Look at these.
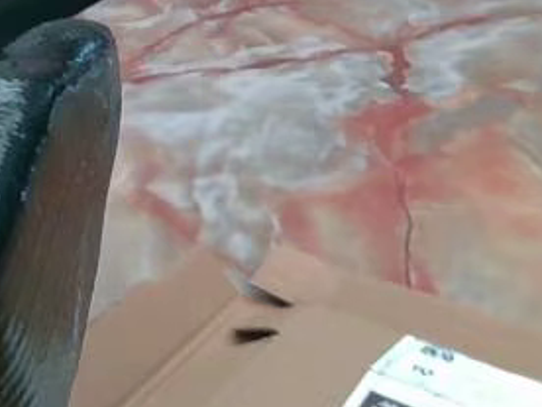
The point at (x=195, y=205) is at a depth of 427 mm.
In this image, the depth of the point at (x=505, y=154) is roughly 434 mm.
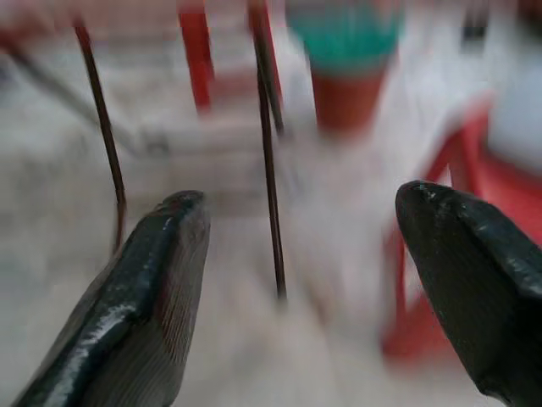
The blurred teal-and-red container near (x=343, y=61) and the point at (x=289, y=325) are 669 mm apart.
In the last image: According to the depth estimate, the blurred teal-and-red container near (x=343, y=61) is 882 mm from the camera.
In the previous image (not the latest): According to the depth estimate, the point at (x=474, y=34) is 593 mm from the camera.
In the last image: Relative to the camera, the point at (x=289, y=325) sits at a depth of 797 mm.
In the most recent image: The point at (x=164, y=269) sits 61 mm from the camera.
